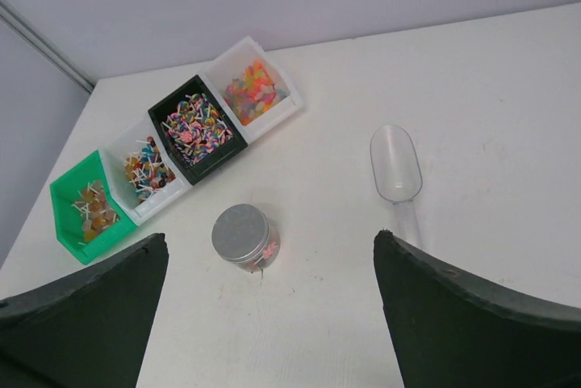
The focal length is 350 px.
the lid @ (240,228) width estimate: 81 millimeters
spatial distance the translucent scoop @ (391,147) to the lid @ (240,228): 237 millimeters
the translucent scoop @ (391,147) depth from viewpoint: 481 millimeters
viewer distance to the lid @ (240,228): 480 millimeters
